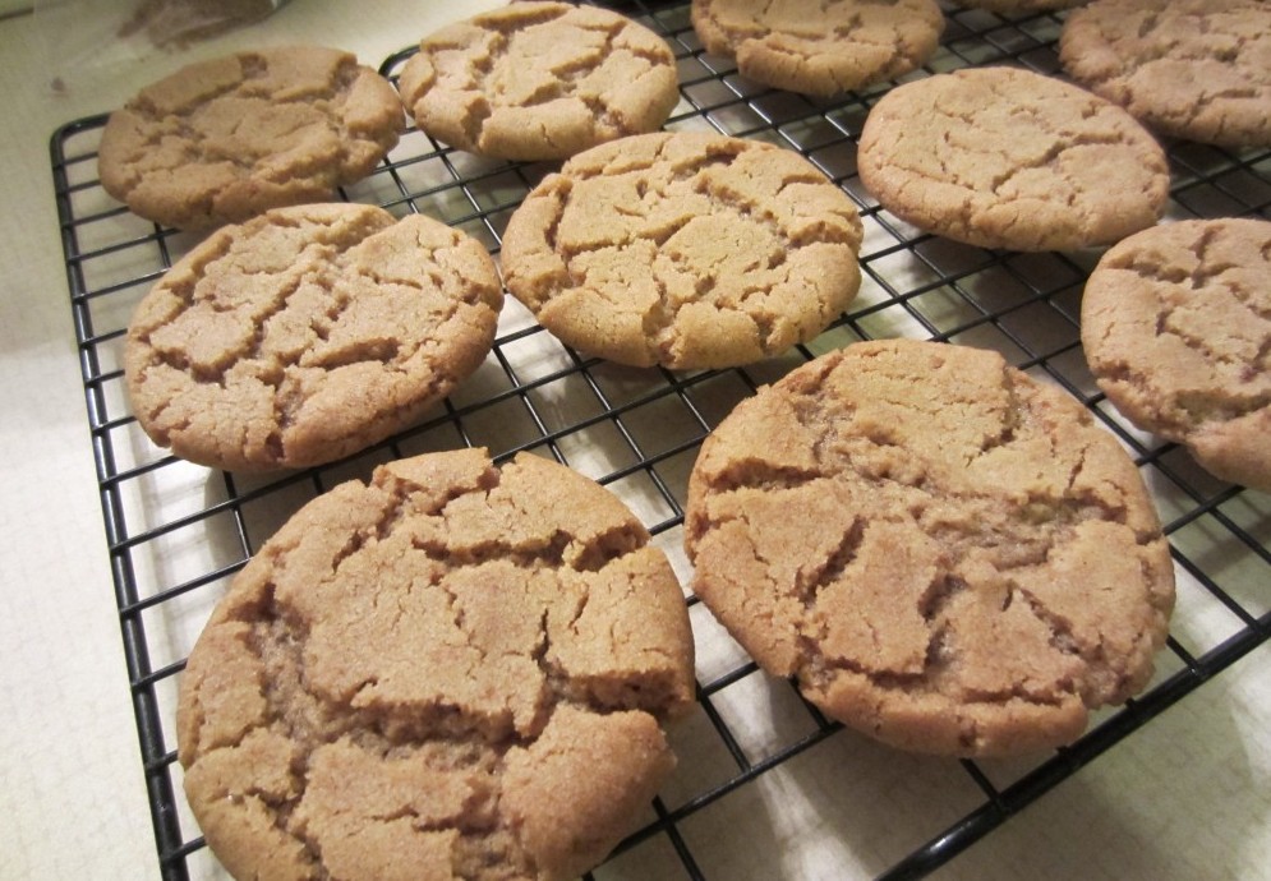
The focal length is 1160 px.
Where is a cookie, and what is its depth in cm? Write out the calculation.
Location: (930, 547)
Edges: (700, 455), (1160, 642)
Size in pixels = sqrt((1160 - 700)^2 + (642 - 455)^2) = 497 px
True size ≈ 8.2 cm
Distance = focal length * true size / size in pixels = 1160 * 8.2 / 497 = 19.1 cm
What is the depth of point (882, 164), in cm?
26.1
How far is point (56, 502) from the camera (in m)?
0.228
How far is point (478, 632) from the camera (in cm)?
18.2
